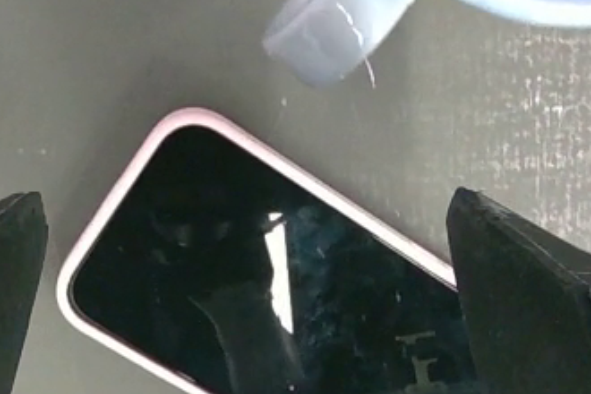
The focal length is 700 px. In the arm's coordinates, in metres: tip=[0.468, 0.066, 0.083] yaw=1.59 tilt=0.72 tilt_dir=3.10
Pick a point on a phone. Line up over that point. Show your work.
Phone: at (222, 271)
Spot straight below the gripper: (237, 162)
Error right in the picture ≈ -0.005 m
Error up in the picture ≈ -0.033 m
Picture right, in the arm's axes = (cos(yaw), sin(yaw)) = (cos(1.59), sin(1.59)) = (-0.019, 1.000)
Picture up, in the arm's axes = (-sin(yaw), cos(yaw)) = (-1.000, -0.019)
Move = error right · picture right + error up · picture up = -0.005 · (-0.019, 1.000) + (-0.033) · (-1.000, -0.019) = (0.033, -0.004) m
Target = tip + move = (0.468, 0.066) + (0.033, -0.004) = (0.501, 0.062) m
Length of the move = √(0.033² + (-0.004)²) = 0.033 m
Already lined up (within 0.02 m)? 0.033 ≥ 0.02, so no
